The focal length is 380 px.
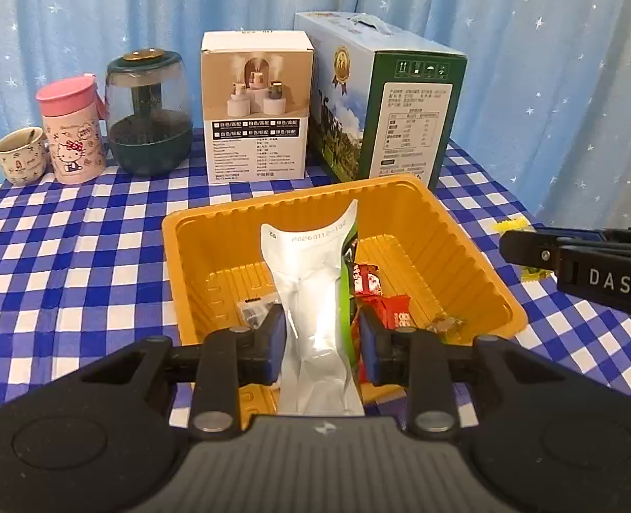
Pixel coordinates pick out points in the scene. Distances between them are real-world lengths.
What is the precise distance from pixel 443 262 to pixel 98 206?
16.66 inches

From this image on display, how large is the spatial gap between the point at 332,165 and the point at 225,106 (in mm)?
164

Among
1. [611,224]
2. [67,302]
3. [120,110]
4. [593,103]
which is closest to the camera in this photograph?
[67,302]

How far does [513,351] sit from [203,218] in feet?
0.984

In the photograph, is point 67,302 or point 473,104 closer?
point 67,302

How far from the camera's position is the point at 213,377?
78 mm

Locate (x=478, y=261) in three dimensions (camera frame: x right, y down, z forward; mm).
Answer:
(152, 7, 332)

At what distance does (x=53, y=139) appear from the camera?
0.415 meters

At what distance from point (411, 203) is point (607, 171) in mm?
809

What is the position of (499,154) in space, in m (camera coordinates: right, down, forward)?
(0.447, -0.241, 0.816)

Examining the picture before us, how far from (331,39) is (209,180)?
24.3 centimetres

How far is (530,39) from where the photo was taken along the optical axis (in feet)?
1.990

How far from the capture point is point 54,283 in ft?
1.102

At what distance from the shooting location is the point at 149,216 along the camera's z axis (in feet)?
1.415

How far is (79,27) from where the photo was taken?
56.1cm

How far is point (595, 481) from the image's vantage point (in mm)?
39

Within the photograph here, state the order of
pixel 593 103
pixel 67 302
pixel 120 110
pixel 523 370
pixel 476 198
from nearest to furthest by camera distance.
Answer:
pixel 523 370
pixel 67 302
pixel 120 110
pixel 476 198
pixel 593 103

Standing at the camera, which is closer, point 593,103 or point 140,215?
point 140,215

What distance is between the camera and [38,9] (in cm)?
51.4

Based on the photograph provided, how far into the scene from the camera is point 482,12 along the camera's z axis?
582 mm

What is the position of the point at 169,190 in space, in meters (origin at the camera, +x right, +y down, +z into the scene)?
(-0.195, -0.085, 0.473)

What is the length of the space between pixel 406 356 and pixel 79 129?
1.691 ft

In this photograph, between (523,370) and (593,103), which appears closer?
(523,370)
